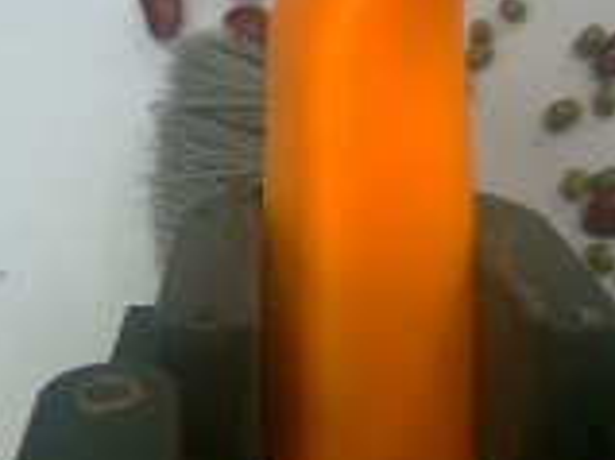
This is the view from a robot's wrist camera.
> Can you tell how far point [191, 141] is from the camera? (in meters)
0.163 m
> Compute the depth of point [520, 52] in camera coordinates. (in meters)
0.153 m
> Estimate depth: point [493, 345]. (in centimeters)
8.3 cm
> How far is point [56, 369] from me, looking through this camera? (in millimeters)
155 mm
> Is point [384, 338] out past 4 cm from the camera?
Yep
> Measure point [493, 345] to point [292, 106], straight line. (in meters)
0.031 m
